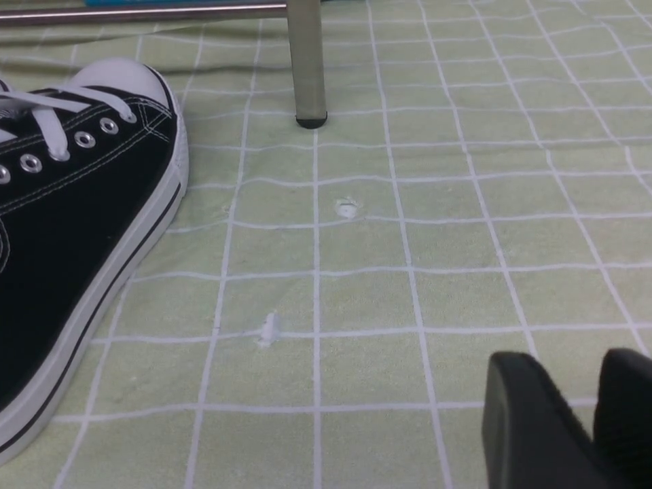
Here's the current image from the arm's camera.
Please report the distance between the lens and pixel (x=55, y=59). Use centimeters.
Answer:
about 50.8 cm
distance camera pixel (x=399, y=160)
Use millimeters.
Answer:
about 394 mm
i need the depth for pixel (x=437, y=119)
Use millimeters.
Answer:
about 430 mm
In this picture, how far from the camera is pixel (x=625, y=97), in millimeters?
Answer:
about 442 mm
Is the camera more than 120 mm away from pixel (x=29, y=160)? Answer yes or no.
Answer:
yes
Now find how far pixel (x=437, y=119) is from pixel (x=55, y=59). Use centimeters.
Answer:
about 31.6 cm
